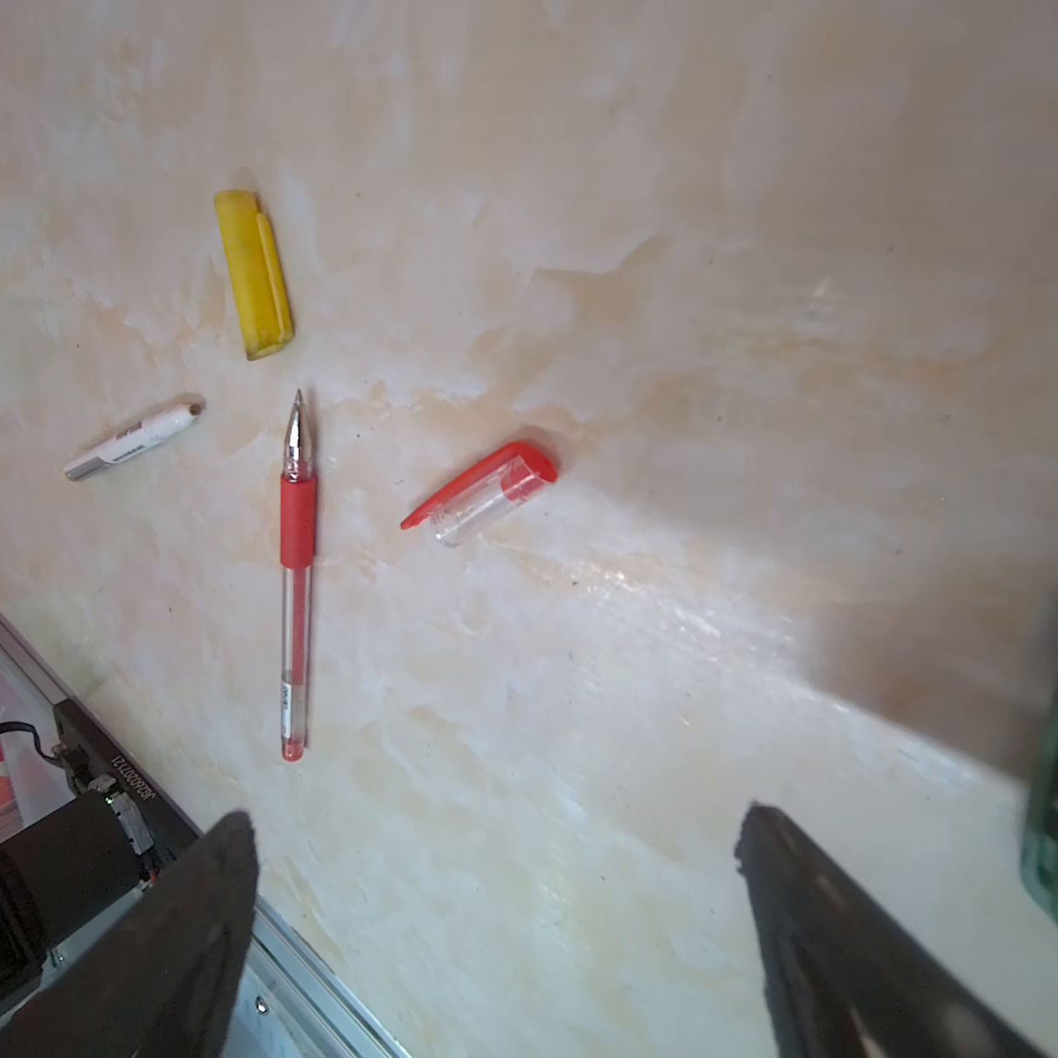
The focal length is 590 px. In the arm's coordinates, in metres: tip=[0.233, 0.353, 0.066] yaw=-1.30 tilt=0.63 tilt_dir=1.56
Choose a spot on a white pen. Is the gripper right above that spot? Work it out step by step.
White pen: at (164, 424)
Spot straight below the gripper: (632, 685)
Gap right in the image ≈ -0.184 m
Gap up in the image ≈ 0.041 m
Image right, in the arm's axes = (cos(yaw), sin(yaw)) = (cos(-1.30), sin(-1.30)) = (0.267, -0.964)
Image up, in the arm's axes = (-sin(yaw), cos(yaw)) = (0.964, 0.267)
Move = gap right × image right + gap up × image up = -0.184 × (0.267, -0.964) + 0.041 × (0.964, 0.267) = (-0.010, 0.188) m
Target = tip + move = (0.233, 0.353) + (-0.010, 0.188) = (0.223, 0.541) m
Distance to move = √((-0.010)² + 0.188²) = 0.188 m
Lined up (within 0.02 m)? 0.188 ≥ 0.02, so no
